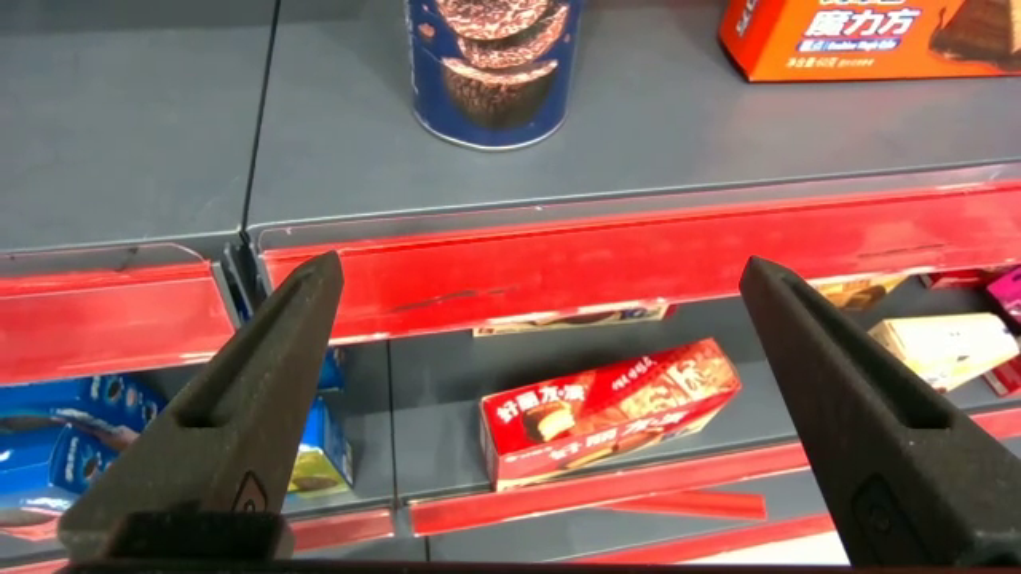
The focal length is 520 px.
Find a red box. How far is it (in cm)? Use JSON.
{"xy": [591, 415], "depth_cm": 45.0}
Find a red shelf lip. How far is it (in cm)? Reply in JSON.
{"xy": [98, 321], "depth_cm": 18.5}
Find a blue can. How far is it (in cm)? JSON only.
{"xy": [490, 45], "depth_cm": 18.1}
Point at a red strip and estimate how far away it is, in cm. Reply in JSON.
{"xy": [699, 547], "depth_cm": 60.3}
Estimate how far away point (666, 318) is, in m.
0.630
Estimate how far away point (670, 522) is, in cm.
60.3
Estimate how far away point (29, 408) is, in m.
0.424
